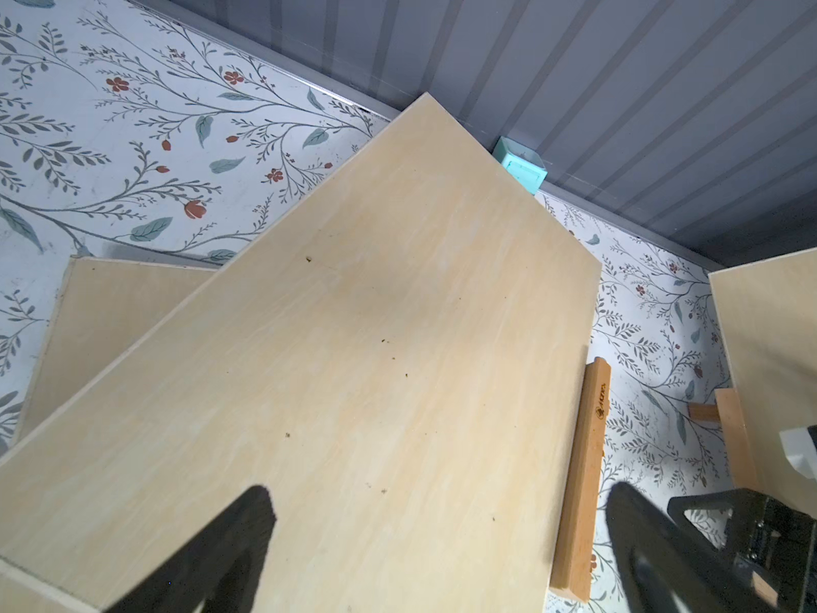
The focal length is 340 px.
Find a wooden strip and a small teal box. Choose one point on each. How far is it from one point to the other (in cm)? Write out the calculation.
Wooden strip: pixel (575, 541), depth: about 24.8 cm
Small teal box: pixel (520, 160), depth: about 41.3 cm
Gap in the image plane: about 32.2 cm
Depth gap = 41.3 - 24.8 = 16.5 cm
Distance = sqrt(gap in the image plane^2 + depth gap^2) = sqrt(32.2^2 + 16.5^2) = 36.2 cm
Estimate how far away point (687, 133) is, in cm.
40.5
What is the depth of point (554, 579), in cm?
24.2
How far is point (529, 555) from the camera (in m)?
0.236
